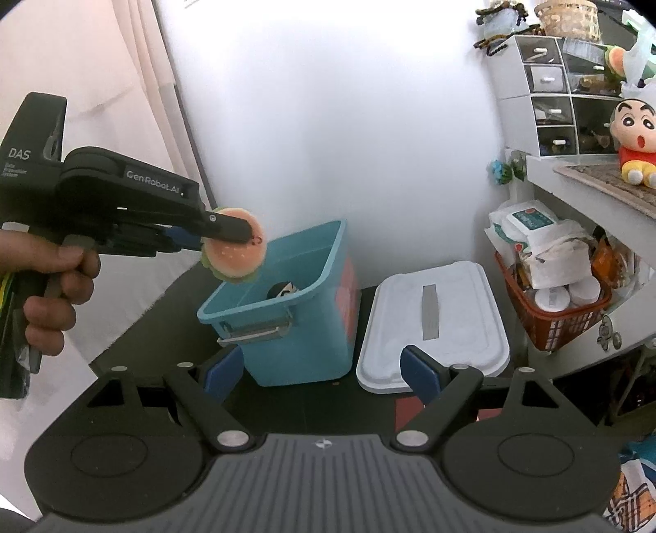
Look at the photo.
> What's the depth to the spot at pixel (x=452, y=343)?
~35.8 centimetres
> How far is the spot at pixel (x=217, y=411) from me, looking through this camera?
~6.6 centimetres
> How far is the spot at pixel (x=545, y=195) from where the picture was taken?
~42.8 centimetres
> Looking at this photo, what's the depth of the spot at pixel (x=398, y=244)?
~61.9 centimetres
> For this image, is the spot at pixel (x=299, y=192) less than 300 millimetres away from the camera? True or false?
false
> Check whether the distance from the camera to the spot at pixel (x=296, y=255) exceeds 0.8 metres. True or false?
false
